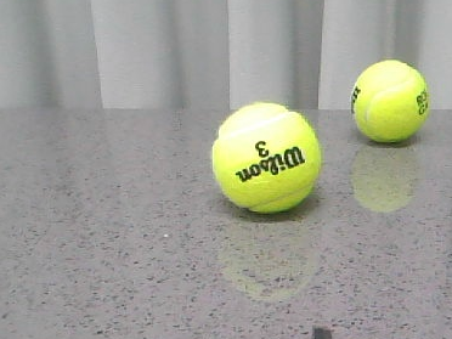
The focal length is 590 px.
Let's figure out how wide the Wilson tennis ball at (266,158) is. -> 0.069 metres
